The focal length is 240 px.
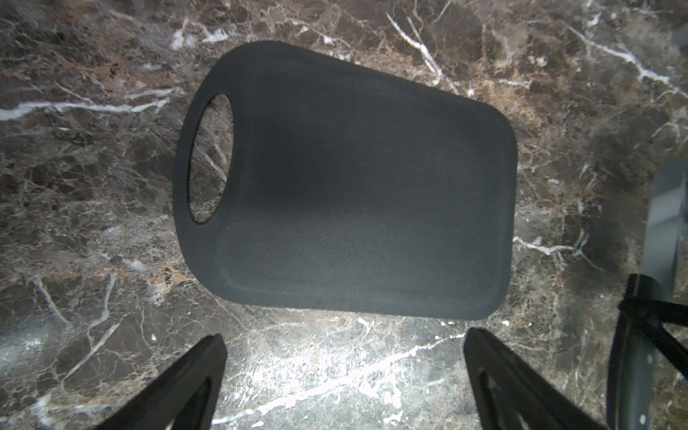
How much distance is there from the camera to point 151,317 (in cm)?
18.0

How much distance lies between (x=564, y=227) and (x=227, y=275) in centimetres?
35.5

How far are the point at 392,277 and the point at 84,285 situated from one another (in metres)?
0.236

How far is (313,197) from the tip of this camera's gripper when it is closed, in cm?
13.2

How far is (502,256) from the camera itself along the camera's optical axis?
0.249m

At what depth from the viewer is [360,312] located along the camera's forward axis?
0.215 m

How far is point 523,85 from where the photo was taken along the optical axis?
271 mm

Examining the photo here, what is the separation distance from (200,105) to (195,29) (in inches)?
2.41

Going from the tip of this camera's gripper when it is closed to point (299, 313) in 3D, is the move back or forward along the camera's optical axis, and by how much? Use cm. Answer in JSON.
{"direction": "forward", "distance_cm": 10.8}

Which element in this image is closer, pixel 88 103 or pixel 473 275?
pixel 88 103

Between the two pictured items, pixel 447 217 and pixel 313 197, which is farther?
pixel 447 217

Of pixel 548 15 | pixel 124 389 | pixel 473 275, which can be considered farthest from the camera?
pixel 548 15

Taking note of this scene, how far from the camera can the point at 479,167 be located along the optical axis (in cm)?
24.9

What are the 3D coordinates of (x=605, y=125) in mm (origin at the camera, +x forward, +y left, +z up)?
(296, -327, 97)

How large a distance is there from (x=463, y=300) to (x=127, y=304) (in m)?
0.284

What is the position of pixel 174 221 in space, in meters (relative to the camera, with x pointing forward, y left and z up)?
(0.185, 0.127, -0.009)

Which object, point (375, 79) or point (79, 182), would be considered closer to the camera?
point (79, 182)

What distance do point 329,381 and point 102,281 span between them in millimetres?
188

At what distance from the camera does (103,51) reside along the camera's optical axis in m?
0.183

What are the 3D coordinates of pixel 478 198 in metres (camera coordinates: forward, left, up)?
(0.247, -0.142, 0.011)

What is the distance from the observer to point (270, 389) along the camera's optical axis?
0.641ft

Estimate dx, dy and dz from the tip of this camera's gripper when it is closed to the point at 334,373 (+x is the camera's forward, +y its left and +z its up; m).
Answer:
(0.112, 0.005, -0.081)

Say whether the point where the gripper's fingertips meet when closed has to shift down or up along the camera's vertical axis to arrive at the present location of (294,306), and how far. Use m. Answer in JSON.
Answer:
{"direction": "down", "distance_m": 0.025}

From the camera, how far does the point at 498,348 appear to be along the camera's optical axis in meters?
0.077

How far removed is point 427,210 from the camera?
0.233 m

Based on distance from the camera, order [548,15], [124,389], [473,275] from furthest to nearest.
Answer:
[548,15] > [473,275] > [124,389]
